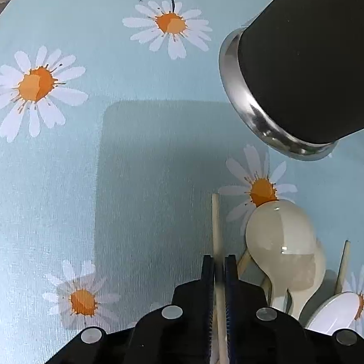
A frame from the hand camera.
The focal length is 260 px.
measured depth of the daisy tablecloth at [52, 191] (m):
0.11
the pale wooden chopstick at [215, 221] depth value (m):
0.13
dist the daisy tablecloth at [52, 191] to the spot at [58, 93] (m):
0.05
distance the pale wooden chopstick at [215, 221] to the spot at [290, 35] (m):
0.11
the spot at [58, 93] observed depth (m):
0.12
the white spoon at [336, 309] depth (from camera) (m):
0.12
